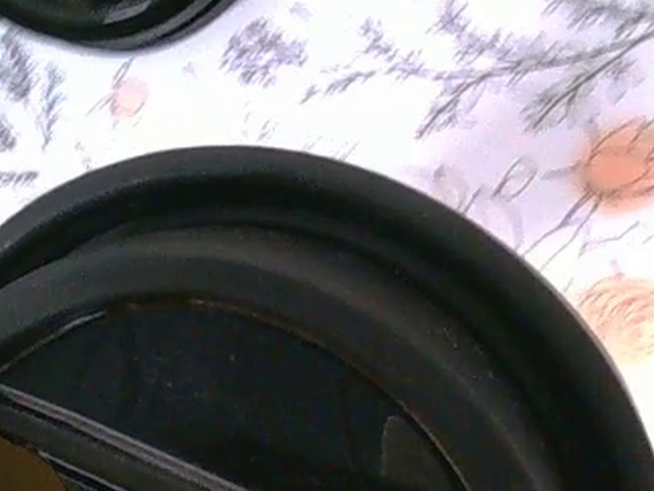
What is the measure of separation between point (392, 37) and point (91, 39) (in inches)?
2.97

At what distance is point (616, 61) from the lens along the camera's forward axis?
0.194 meters

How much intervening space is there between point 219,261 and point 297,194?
0.012 m

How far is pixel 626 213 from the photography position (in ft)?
0.638

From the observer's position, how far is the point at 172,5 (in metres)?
0.186

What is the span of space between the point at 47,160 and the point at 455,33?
0.119 meters

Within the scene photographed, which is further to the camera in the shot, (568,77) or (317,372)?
(568,77)

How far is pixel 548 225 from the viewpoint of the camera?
0.649ft

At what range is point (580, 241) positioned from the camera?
0.196 meters

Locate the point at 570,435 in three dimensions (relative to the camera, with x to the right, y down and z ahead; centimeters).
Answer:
(2.1, 1.7, 7.1)

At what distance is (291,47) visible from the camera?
0.210 meters

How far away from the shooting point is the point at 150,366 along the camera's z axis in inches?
2.71

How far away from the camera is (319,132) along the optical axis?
0.209 m

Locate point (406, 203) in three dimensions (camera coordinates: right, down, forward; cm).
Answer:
(0.7, -0.4, 7.0)

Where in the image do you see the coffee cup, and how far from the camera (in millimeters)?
(267, 459), 69 millimeters

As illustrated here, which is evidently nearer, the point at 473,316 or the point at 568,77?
the point at 473,316

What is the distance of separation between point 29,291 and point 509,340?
42 mm
